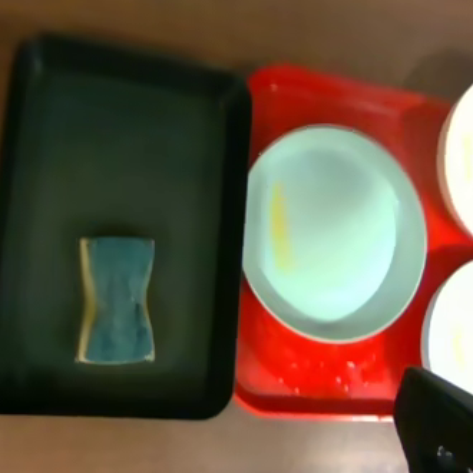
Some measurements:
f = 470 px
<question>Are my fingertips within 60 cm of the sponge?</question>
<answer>yes</answer>
